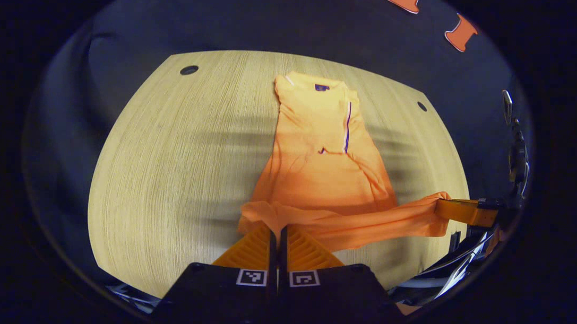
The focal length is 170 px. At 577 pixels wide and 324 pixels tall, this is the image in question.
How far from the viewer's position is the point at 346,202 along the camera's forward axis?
0.259 metres

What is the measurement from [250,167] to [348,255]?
229 millimetres

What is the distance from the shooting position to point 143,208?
0.191 metres

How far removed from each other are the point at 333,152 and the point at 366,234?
6.64 inches

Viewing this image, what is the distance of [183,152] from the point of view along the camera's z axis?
0.251 metres

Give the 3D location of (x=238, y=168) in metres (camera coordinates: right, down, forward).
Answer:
(-0.078, 0.013, 0.258)

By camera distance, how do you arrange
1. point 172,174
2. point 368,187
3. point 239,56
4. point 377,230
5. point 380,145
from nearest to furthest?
point 377,230, point 172,174, point 368,187, point 380,145, point 239,56

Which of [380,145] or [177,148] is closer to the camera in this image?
[177,148]

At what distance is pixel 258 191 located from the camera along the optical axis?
0.810ft

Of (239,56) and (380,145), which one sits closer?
(380,145)

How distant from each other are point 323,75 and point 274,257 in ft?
1.635

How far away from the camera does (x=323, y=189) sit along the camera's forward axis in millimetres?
264

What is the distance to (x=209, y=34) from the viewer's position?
0.339 metres

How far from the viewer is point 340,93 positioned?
37.6 cm

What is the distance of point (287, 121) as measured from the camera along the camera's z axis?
0.315m

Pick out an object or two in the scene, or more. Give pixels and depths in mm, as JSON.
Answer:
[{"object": "orange shirt", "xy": [324, 157], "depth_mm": 291}, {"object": "wooden table", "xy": [172, 173], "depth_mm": 231}]

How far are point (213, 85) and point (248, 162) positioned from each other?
24.6cm

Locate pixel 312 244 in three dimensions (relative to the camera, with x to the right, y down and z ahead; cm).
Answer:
(2.0, 7.2, 11.6)
